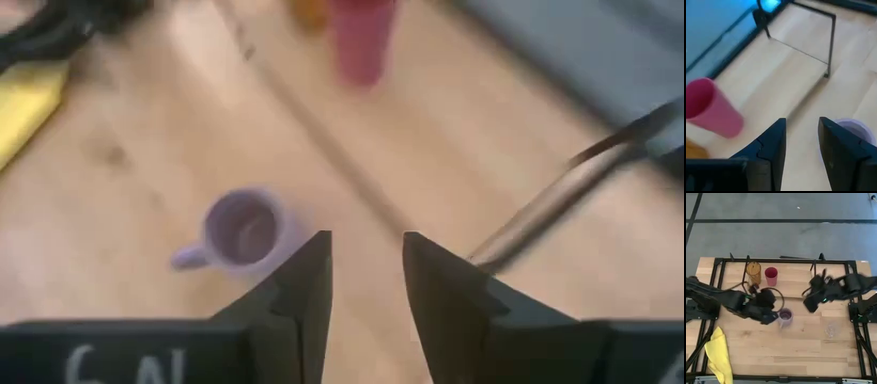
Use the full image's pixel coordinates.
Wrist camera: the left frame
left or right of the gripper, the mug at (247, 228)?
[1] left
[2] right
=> 1
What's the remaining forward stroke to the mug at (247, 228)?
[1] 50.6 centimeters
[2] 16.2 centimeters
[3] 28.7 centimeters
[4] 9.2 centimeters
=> 3
